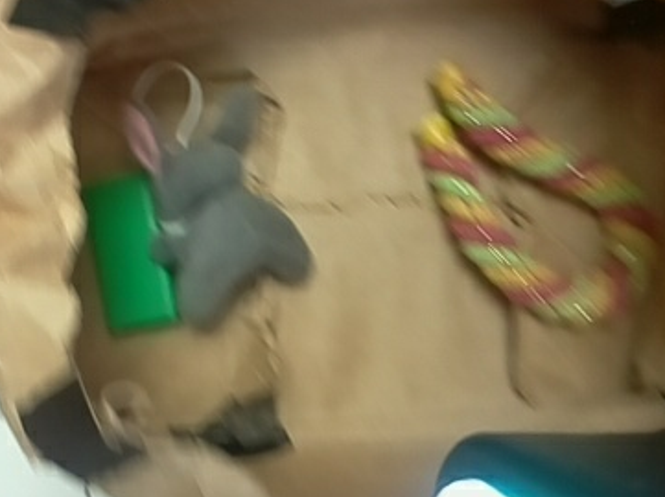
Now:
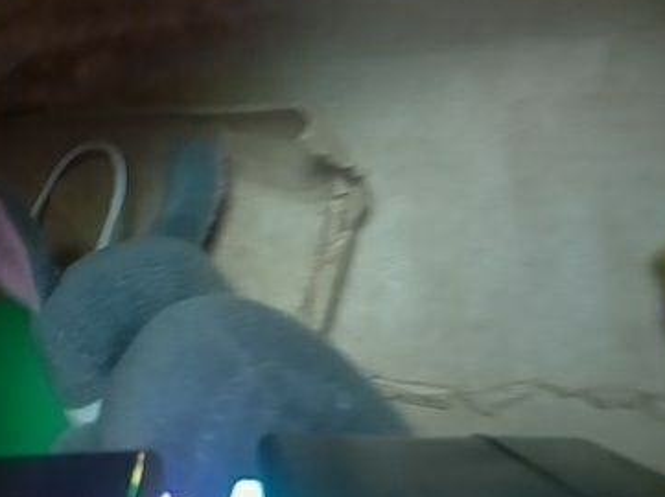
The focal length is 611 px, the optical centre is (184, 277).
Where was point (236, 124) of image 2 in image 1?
[210, 79]
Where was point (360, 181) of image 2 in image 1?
[277, 104]
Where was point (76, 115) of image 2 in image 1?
[118, 77]
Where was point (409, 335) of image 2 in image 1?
[306, 178]
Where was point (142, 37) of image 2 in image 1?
[156, 33]
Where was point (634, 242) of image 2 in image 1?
[402, 125]
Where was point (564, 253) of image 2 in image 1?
[372, 133]
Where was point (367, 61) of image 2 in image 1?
[274, 44]
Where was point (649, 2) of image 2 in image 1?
[406, 11]
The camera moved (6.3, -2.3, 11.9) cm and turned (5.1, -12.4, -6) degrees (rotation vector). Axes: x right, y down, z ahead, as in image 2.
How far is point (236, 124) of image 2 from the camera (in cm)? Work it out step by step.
Same point in image 1: (210, 79)
Lens distortion: small
Corrected for the turn = (210, 79) rotated by (-5.1, 12.4, 6) degrees = (362, 142)
Disparity in x = 362 − 236 = 126 px
Pixels from centre = 362 − 184 = 178 px
Depth = (focal length × move right − pixels from centre × move ahead) ÷ disparity = (611 × 6.3 − 178 × 11.9) ÷ 126 = (3849.3 − 2118.2) ÷ 126 = 1731.1 ÷ 126 = 13.7 cm
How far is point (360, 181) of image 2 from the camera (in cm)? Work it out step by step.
Same point in image 1: (277, 104)
Lens distortion: small
Corrected for the turn = (277, 104) rotated by (-5.1, 12.4, 6) degrees = (431, 171)
Disparity in x = 431 − 360 = 71 px
Pixels from centre = 431 − 184 = 247 px
Depth = (focal length × move right − pixels from centre × move ahead) ÷ disparity = (611 × 6.3 − 247 × 11.9) ÷ 71 = (3849.3 − 2939.3) ÷ 71 = 910 ÷ 71 = 12.8 cm
